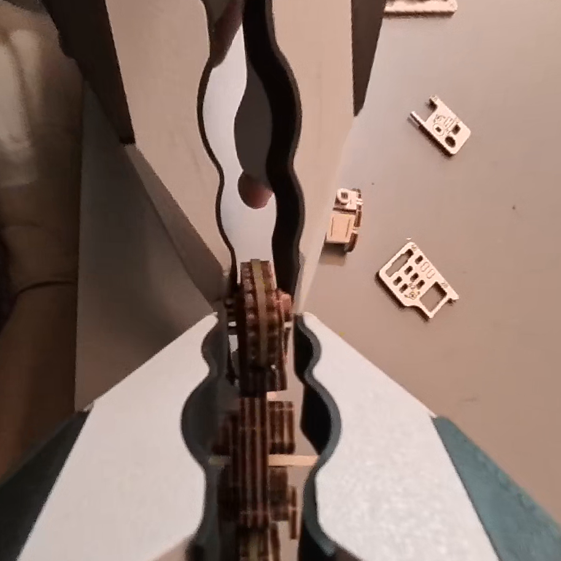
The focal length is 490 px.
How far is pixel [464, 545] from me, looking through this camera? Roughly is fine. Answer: About 0.07 m
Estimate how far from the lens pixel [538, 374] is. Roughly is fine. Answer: About 0.26 m
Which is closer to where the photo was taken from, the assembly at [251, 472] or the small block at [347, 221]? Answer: The assembly
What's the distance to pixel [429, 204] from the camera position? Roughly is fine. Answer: About 0.27 m
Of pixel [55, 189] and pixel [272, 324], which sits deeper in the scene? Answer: Pixel [55, 189]
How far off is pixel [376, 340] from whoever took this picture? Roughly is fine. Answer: About 0.23 m
